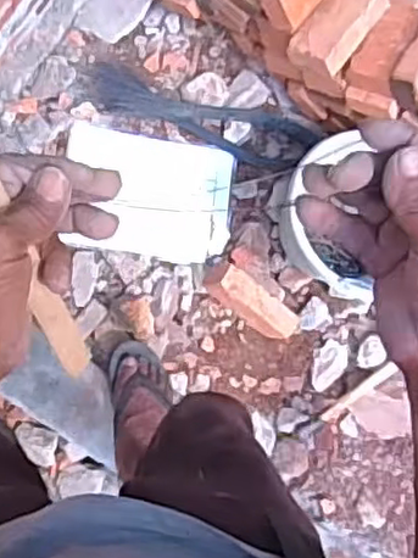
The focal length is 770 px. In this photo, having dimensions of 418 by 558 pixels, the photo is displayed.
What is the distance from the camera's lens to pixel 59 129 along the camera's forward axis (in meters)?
1.335

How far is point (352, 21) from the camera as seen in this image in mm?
1162

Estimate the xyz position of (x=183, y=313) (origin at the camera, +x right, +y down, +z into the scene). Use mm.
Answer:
(-48, 59, 1402)

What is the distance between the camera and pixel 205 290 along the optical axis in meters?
1.399

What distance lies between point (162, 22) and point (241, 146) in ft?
0.899

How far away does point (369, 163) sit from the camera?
1.365ft

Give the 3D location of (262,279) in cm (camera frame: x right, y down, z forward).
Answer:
(9.4, -0.3, 141.5)

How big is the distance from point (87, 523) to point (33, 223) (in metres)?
0.228

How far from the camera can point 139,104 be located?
137.3cm

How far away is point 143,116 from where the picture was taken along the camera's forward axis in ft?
4.506

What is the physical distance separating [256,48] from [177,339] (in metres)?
0.537

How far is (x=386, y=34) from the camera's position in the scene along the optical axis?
1182mm

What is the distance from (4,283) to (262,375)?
3.579ft

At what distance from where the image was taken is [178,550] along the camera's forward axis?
0.514m

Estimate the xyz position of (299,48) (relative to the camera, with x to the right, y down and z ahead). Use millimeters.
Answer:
(140, -361, 1191)

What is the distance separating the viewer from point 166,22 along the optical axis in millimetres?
1389
